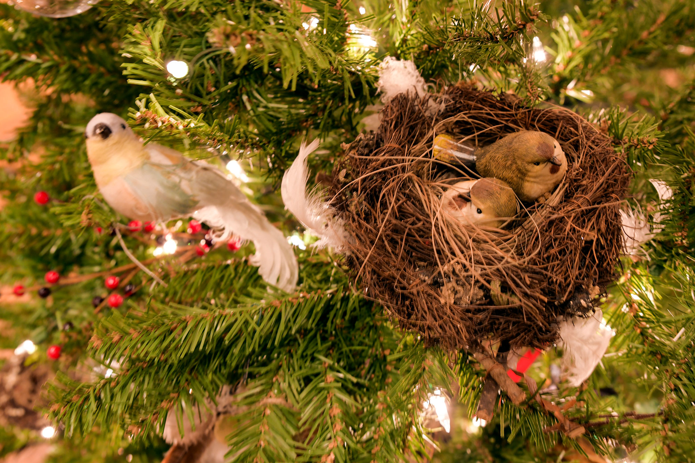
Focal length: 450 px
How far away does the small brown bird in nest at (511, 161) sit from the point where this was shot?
I'd estimate 19.2 cm.

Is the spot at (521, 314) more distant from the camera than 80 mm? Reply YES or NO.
YES

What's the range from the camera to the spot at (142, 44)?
14.7 cm or so.

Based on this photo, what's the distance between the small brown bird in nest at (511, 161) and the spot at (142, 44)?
About 14.7 cm, straight-line.

